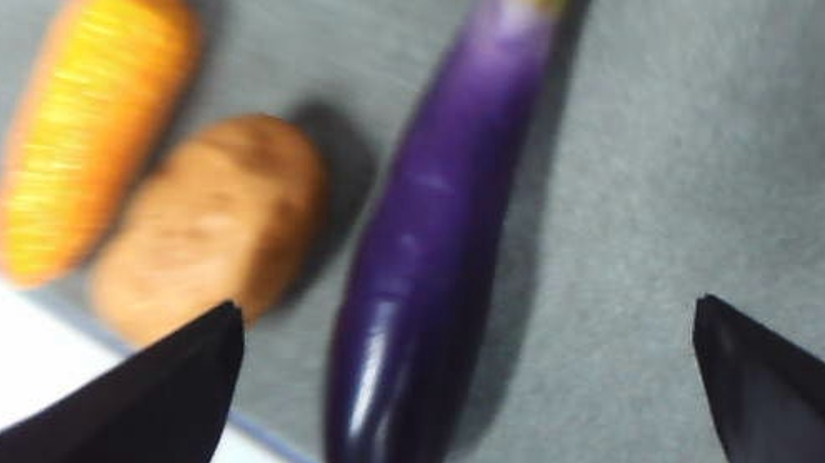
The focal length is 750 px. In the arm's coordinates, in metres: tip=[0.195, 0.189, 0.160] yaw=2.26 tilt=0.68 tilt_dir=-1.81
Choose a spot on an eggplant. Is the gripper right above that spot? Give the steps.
Eggplant: at (409, 328)
Where the gripper would land: (646, 294)
Error right in the image ≈ -0.059 m
Error up in the image ≈ -0.009 m
Image right, in the arm's axes = (cos(yaw), sin(yaw)) = (cos(2.26), sin(2.26)) = (-0.636, 0.772)
Image up, in the arm's axes = (-sin(yaw), cos(yaw)) = (-0.772, -0.636)
Move = error right × image right + error up × image up = -0.059 × (-0.636, 0.772) + (-0.009) × (-0.772, -0.636) = (0.044, -0.040) m
Target = tip + move = (0.195, 0.189) + (0.044, -0.040) = (0.239, 0.149) m
Length of the move = √(0.044² + (-0.040)²) = 0.059 m
Lined up (within 0.02 m)? 0.059 ≥ 0.02, so no
